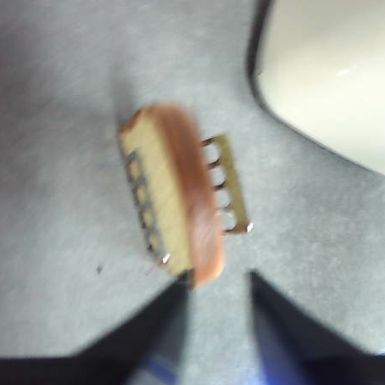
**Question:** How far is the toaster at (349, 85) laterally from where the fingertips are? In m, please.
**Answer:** right 0.097 m

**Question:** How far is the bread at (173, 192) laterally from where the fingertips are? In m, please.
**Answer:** left 0.027 m

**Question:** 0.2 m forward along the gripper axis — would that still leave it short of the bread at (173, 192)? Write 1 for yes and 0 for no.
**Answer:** 0

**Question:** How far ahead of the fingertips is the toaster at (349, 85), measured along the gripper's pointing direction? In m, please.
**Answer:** 0.202 m

